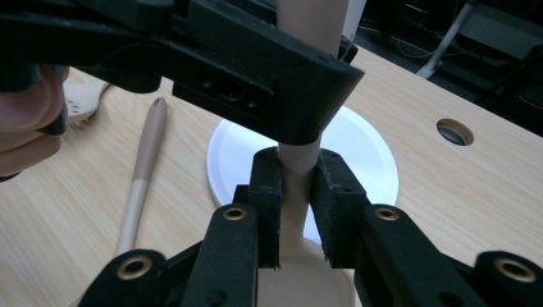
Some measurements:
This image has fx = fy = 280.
Between the spot at pixel 114,114 and the spot at pixel 379,91, which is further from where the shot was taken? -> It's the spot at pixel 379,91.
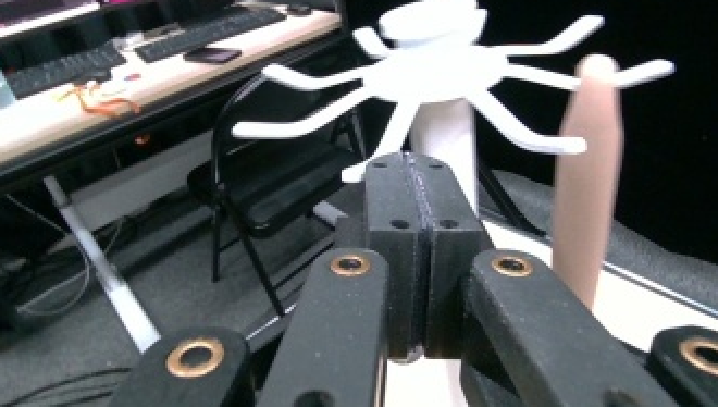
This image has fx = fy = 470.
Between the spot at pixel 242,14 and the spot at pixel 109,59, which is further from where the shot was taken? -> It's the spot at pixel 242,14.
